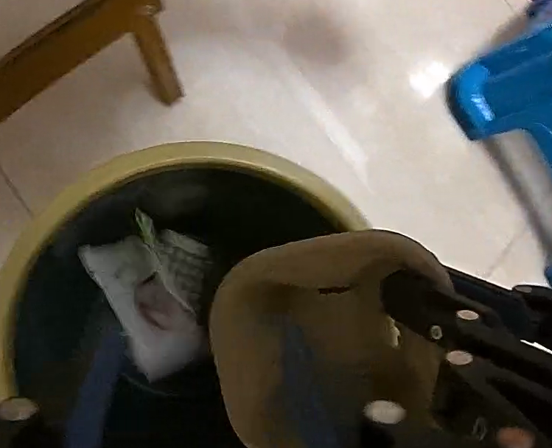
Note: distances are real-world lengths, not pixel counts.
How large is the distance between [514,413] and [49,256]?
0.797 ft

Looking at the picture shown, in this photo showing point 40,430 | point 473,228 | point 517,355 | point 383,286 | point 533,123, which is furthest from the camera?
point 473,228

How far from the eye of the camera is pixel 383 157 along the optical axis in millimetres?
546

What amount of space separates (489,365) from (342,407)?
4.2 centimetres

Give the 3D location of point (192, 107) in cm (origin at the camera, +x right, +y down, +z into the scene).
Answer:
(-9.1, -13.0, 48.8)

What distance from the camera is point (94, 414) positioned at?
0.295ft

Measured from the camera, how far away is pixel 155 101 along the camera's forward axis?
47.8 centimetres

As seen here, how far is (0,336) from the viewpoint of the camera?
0.199m

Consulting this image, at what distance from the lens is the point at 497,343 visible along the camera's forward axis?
114 millimetres

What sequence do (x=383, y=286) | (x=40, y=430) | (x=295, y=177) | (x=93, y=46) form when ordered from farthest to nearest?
(x=93, y=46) → (x=295, y=177) → (x=383, y=286) → (x=40, y=430)

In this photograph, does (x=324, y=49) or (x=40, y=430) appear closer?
(x=40, y=430)

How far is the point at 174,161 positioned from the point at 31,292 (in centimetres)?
11.3

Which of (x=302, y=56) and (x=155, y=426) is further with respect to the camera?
(x=302, y=56)

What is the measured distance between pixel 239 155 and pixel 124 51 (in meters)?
0.317

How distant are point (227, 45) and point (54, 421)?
0.499m

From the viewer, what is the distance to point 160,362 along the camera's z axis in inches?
16.55

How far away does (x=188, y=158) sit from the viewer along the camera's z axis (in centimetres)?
23.6

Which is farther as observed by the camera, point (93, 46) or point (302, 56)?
point (302, 56)

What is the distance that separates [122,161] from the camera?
22.3 cm

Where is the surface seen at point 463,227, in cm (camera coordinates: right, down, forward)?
(25.2, 0.6, 57.1)

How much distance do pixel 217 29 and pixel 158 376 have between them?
0.395 metres

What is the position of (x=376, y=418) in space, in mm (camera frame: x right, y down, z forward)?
(20, 37, 80)

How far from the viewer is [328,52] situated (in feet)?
1.770
